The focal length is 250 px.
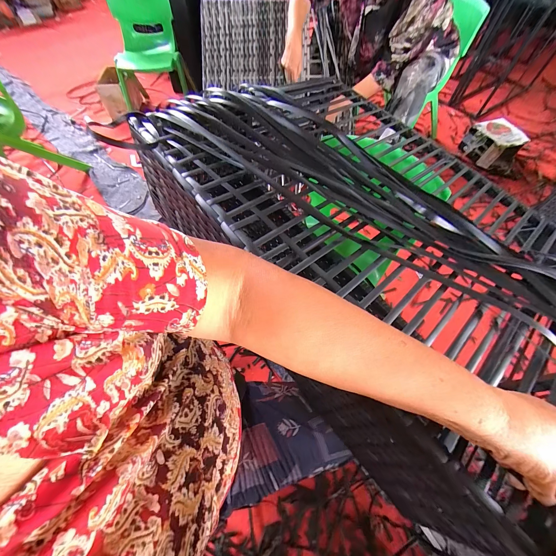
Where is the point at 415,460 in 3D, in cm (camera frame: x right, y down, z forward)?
(13.4, 17.8, 24.7)

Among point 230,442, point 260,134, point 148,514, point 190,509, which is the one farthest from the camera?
point 260,134

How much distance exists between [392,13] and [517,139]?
2.834ft

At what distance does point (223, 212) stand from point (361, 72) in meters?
1.125

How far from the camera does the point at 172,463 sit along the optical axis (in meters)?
0.217

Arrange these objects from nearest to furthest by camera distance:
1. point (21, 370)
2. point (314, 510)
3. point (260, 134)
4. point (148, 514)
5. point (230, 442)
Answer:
point (21, 370), point (148, 514), point (230, 442), point (260, 134), point (314, 510)

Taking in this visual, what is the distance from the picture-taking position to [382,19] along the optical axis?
84.7cm

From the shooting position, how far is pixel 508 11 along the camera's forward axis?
1.410m

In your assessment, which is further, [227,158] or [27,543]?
[227,158]

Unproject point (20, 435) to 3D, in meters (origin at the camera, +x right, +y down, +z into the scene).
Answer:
(-0.128, 0.078, 0.126)

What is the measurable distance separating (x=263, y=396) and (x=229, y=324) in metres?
0.283

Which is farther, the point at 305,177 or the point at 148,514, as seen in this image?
the point at 305,177

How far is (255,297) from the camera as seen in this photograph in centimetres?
20.0

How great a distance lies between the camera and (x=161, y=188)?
1.412 feet

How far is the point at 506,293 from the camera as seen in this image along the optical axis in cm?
33.8

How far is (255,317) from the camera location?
20.2 centimetres

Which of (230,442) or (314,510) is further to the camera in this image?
(314,510)

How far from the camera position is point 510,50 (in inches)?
62.78

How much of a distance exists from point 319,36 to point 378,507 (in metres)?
1.601

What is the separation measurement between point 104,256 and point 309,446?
1.273 feet

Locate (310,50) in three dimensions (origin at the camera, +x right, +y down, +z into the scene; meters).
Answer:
(0.137, -0.963, 1.074)

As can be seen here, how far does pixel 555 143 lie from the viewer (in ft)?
4.574

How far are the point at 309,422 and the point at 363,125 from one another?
23.31 inches
